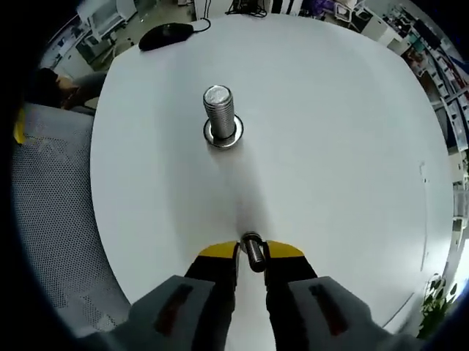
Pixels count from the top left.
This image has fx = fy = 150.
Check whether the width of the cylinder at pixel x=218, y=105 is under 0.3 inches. nope
